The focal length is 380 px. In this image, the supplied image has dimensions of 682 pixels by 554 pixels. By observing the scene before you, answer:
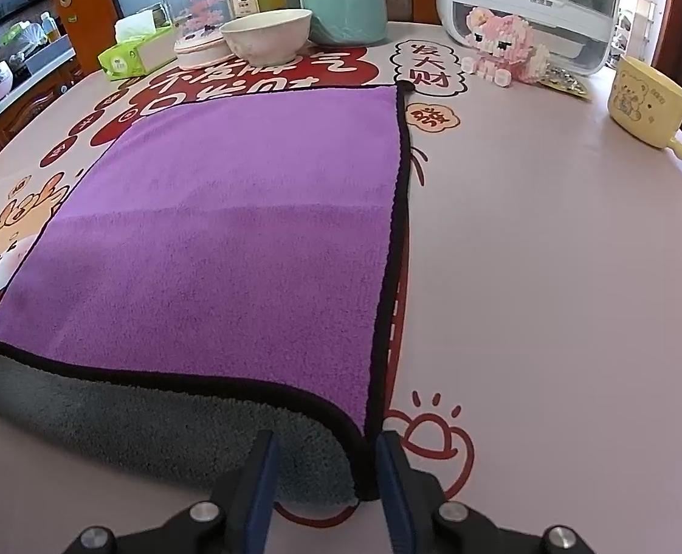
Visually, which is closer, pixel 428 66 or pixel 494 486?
pixel 494 486

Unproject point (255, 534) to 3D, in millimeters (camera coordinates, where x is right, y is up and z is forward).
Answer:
(-18, -53, 63)

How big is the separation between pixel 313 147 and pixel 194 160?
0.093m

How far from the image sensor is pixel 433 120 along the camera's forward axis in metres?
0.290

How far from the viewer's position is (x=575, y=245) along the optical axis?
0.652 ft

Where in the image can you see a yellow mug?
(650, 106)

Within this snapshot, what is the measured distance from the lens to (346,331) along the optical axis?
166 mm

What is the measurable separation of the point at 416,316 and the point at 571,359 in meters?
0.082

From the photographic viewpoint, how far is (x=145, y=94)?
41.9 centimetres

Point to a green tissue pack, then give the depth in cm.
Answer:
(131, 56), 45.4 cm

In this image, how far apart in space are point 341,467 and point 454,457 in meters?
0.050

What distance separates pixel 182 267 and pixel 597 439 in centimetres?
23.2

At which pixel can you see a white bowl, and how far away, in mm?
(268,34), 357 mm

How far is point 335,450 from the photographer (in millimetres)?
115

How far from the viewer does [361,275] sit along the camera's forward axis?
185 millimetres

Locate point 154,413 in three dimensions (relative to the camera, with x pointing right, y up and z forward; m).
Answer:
(-0.078, -0.055, 0.134)

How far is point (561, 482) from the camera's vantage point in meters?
0.119

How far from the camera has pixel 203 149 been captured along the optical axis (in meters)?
0.277

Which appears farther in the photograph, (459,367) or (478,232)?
(478,232)

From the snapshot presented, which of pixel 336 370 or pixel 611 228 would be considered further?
pixel 611 228
